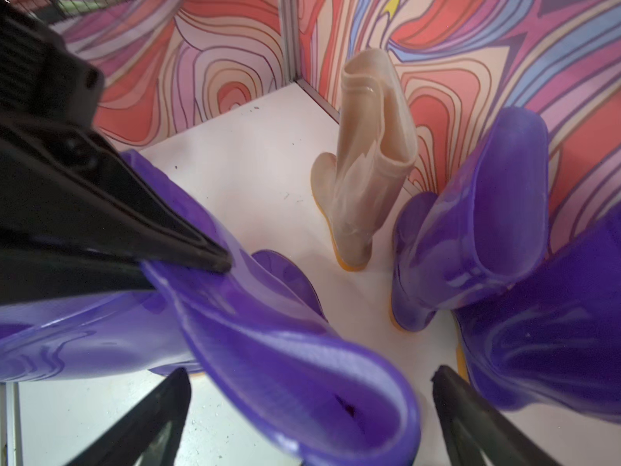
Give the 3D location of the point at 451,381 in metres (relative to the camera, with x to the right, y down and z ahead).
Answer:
(0.045, 0.044, 0.082)

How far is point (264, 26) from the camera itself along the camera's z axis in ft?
2.132

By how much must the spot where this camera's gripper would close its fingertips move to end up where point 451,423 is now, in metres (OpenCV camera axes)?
(0.044, 0.006, -0.012)

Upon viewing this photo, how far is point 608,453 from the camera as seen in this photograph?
1.067 ft

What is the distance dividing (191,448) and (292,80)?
80.5cm

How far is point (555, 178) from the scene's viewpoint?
34.4cm

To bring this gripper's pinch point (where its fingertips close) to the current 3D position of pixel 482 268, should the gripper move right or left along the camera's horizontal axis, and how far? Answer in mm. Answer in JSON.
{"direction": "right", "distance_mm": 109}

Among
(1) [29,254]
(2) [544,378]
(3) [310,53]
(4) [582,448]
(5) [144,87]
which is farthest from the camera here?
(3) [310,53]

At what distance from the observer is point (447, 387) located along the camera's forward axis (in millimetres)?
83

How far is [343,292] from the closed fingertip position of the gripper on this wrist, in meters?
0.348

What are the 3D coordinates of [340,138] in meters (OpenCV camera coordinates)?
(0.040, -0.117, 0.345)

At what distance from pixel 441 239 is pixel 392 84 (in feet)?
0.487

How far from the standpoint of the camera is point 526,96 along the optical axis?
1.094ft

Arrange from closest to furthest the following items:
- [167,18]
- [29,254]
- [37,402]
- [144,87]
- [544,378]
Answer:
[29,254]
[544,378]
[37,402]
[167,18]
[144,87]

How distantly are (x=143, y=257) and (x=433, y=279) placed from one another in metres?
0.236

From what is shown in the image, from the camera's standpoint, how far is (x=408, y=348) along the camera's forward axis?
1.286ft

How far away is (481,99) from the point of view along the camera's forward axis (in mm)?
379

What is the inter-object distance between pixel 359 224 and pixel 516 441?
0.899 feet

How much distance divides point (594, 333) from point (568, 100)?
252 mm

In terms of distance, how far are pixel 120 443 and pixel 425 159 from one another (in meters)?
0.556

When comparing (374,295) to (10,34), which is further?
(374,295)

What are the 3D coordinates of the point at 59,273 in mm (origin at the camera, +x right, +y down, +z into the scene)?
(-75, 11, 79)

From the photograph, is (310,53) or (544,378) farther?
(310,53)

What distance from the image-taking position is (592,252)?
0.199m

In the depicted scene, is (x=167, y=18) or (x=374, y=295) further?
(x=167, y=18)

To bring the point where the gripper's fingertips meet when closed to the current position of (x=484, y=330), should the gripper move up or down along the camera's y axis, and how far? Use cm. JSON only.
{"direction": "down", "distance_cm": 5.4}

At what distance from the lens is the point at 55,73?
9.6 cm
